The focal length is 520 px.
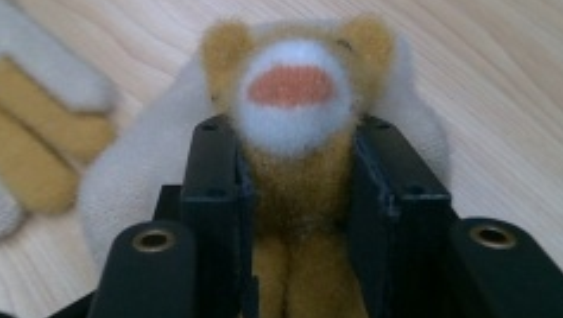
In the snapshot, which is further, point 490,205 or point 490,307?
point 490,205

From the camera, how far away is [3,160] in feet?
0.653

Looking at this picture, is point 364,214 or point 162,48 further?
point 162,48

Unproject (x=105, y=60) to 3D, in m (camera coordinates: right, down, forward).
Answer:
(-0.081, -0.045, 0.230)

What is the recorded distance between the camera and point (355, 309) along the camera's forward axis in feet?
0.301

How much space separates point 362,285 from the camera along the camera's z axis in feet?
0.283

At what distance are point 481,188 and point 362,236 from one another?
15.2 cm

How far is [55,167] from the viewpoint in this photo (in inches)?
7.95

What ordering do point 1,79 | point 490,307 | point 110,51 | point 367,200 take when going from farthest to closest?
1. point 110,51
2. point 1,79
3. point 367,200
4. point 490,307

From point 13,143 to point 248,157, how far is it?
0.153 m

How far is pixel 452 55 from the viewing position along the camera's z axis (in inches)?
9.60

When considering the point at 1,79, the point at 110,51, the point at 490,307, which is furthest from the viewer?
the point at 110,51

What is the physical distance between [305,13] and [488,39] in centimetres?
8.8

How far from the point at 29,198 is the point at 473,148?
18.4 centimetres

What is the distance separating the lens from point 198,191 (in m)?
0.074

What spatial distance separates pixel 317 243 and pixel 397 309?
2.0cm

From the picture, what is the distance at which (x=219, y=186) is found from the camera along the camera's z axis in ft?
0.247

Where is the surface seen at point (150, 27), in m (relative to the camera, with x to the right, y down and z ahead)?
(-0.062, -0.063, 0.238)

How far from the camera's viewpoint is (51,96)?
20.9cm

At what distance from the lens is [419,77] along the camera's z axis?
9.38 inches

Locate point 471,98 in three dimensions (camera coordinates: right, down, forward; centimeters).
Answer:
(8.5, -2.8, 23.6)

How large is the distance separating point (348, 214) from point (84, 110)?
0.501 ft

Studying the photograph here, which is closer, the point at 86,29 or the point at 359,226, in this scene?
the point at 359,226
